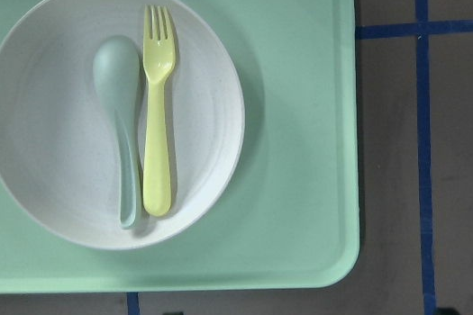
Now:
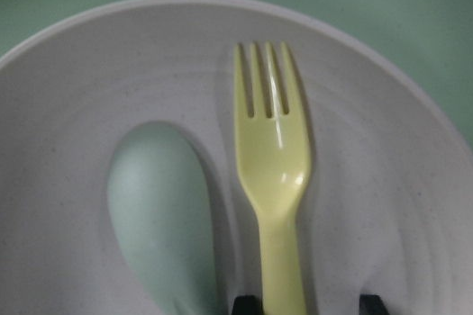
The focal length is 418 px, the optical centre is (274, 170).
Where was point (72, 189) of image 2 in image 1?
[67, 63]
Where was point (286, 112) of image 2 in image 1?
[166, 38]
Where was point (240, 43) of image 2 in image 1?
[148, 5]
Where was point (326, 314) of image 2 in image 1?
[177, 134]
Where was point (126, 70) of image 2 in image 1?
[97, 11]
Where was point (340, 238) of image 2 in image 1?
[186, 99]
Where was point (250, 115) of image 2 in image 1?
[151, 38]
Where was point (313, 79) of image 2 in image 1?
[179, 24]
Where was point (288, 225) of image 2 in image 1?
[162, 88]
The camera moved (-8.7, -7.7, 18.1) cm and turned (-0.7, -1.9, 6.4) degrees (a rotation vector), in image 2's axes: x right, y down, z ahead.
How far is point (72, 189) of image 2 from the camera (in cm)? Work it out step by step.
Same point in image 1: (67, 63)
Lens distortion: small
Corrected for the turn = (67, 63) rotated by (0.7, 1.9, -6.4) degrees = (73, 82)
Disparity in y = 82 - 189 = -107 px
Pixels from centre = 82 - 170 = -88 px
Depth = (focal length × move down - pixels from centre × move ahead) / disparity = (418 × (-7.7) - (-88) × 18.1) / (-107) = (-3218.6 - (-1592.8)) / (-107) = -1625.8 / (-107) = 15.2 cm
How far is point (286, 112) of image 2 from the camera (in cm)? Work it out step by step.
Same point in image 1: (166, 38)
Lens distortion: small
Corrected for the turn = (166, 38) rotated by (0.7, 1.9, -6.4) degrees = (166, 46)
Disparity in x = 166 - 286 = -120 px
Pixels from centre = 166 - 274 = -108 px
Depth = (focal length × move right - pixels from centre × move ahead) / disparity = (418 × (-8.7) - (-108) × 18.1) / (-120) = (-3636.6 - (-1954.8)) / (-120) = -1681.8 / (-120) = 14.0 cm
